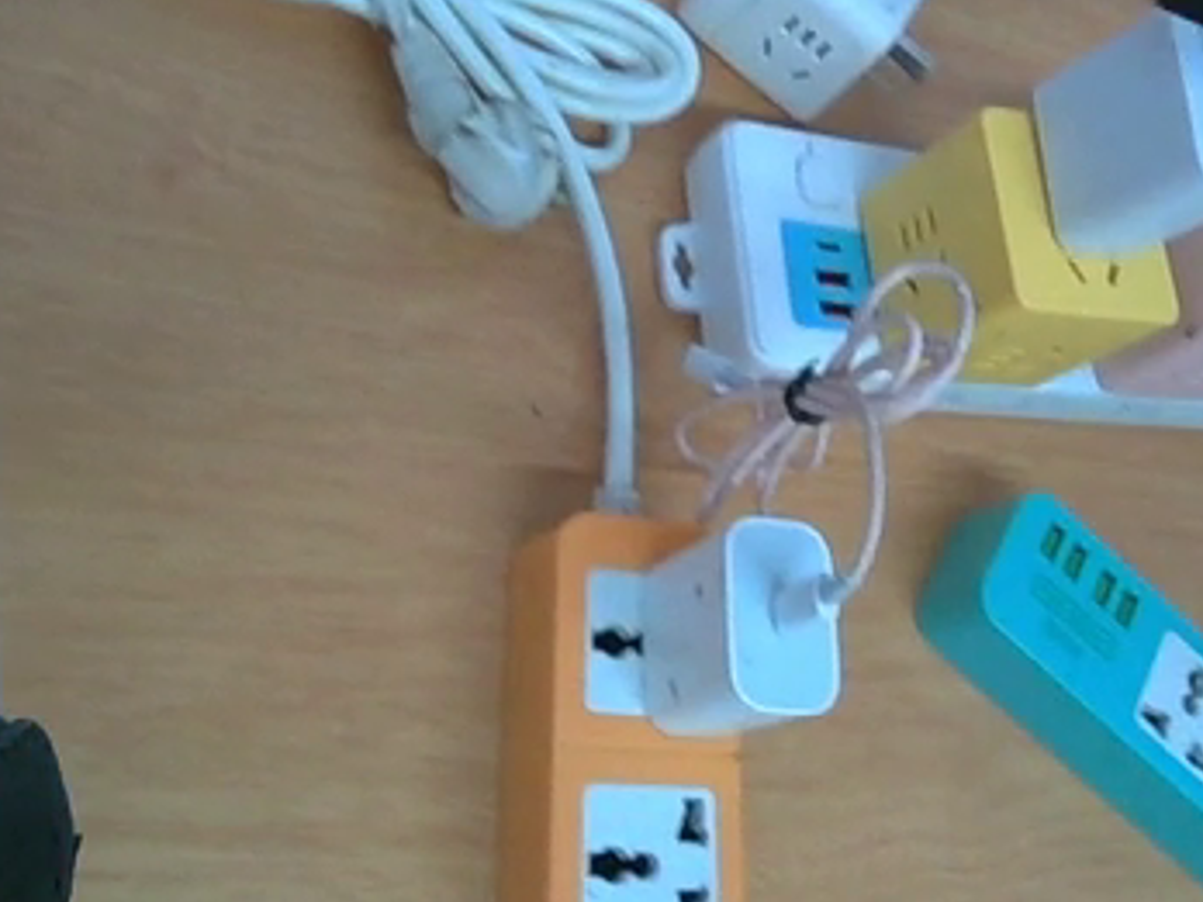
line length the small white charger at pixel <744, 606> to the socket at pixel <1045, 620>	13.1cm
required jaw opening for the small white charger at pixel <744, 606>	4.6cm
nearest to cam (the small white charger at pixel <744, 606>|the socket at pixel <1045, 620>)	The small white charger
